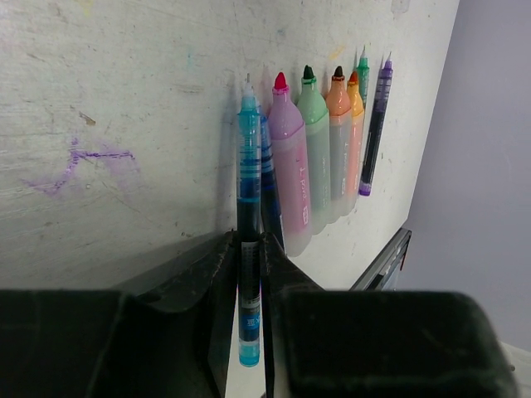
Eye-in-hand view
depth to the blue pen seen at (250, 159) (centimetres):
13
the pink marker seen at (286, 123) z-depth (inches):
6
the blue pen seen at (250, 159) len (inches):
5
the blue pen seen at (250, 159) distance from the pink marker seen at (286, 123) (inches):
1
